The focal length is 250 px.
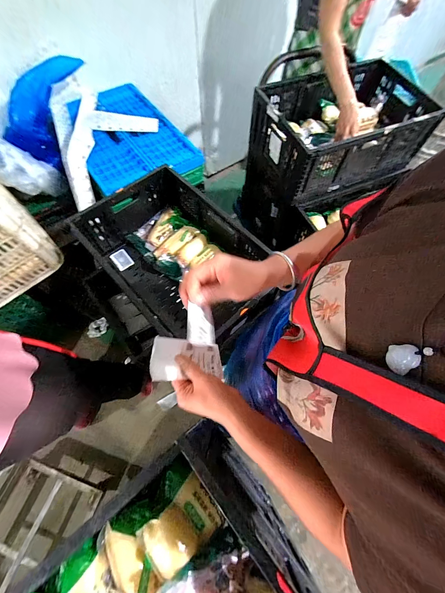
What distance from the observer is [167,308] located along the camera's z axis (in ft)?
2.978

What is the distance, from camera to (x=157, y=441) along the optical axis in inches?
46.90

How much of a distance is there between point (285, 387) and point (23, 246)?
2.917 feet

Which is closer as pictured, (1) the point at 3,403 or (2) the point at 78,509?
(1) the point at 3,403

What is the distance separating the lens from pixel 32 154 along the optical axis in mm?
915

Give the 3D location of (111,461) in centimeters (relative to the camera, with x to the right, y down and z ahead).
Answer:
(-54.5, 81.6, 120.7)

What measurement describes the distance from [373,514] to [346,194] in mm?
1121

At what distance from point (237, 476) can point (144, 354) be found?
560 millimetres

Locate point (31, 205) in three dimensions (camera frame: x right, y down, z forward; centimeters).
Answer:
(-80.4, -38.4, 106.2)

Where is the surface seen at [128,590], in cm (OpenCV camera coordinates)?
(-14.8, 46.5, 38.2)

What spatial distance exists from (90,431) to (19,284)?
77.5 centimetres

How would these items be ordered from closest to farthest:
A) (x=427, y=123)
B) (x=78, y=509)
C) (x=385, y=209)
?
(x=385, y=209) < (x=427, y=123) < (x=78, y=509)

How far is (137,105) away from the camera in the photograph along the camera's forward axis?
117.9cm

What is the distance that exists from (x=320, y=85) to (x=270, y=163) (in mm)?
378

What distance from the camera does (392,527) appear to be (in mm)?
159

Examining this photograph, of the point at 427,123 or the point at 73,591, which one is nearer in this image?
the point at 73,591

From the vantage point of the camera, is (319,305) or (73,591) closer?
(319,305)

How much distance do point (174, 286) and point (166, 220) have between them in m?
0.273

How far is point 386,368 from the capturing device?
7.29 inches

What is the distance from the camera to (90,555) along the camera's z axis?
0.401m

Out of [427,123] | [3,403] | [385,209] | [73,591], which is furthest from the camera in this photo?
[427,123]

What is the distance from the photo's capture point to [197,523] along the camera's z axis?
407 millimetres

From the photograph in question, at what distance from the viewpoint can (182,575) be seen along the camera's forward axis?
0.374 metres
